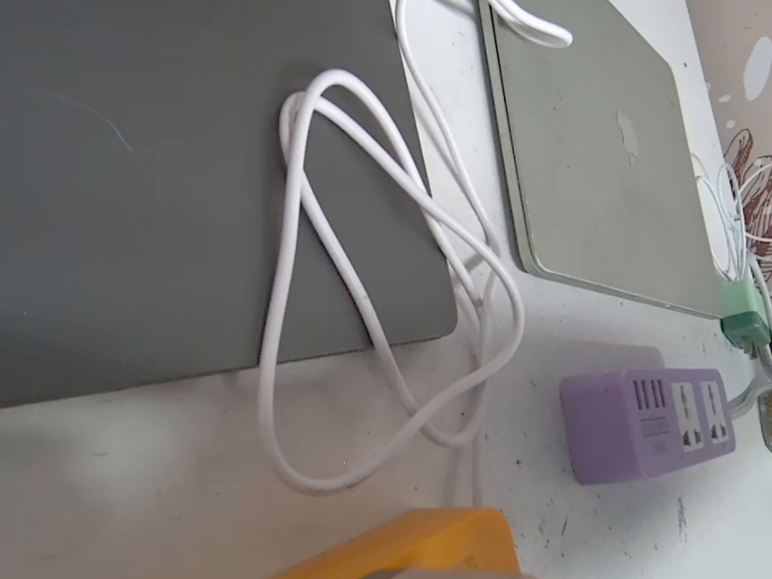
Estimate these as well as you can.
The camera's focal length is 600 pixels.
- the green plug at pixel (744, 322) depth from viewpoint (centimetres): 50
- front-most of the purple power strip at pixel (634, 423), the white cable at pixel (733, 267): purple power strip
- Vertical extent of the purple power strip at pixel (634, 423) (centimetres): 3
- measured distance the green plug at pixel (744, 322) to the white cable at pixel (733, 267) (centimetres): 10
